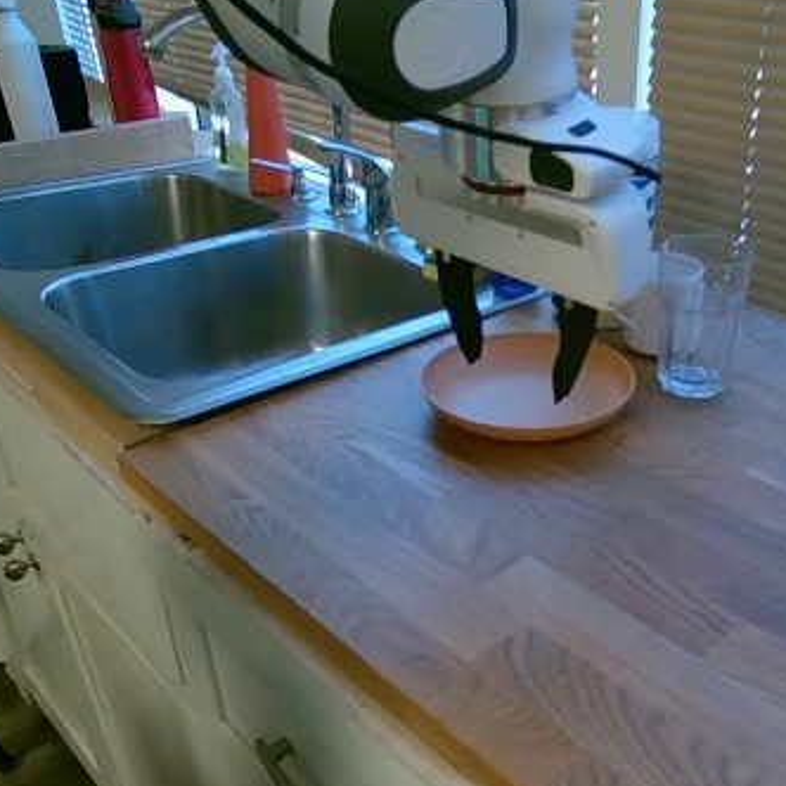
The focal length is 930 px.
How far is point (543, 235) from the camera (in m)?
0.595
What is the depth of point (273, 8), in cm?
47.9
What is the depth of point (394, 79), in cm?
46.1
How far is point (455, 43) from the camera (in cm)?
46.8
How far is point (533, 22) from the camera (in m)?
0.509
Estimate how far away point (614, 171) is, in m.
0.541
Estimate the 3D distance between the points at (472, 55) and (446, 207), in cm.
16.6
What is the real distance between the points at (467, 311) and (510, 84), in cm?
19.6
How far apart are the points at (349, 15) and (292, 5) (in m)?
0.043
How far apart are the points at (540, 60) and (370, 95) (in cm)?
11.4
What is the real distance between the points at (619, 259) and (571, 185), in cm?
5.3
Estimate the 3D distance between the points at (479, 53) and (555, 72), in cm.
7.2
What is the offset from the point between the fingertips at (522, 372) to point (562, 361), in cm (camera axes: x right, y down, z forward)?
2.9, -0.3, -5.2
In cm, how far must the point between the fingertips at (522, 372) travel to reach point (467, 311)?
6.2
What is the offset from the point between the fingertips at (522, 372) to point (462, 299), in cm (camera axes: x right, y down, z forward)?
-4.3, -5.2, -2.0
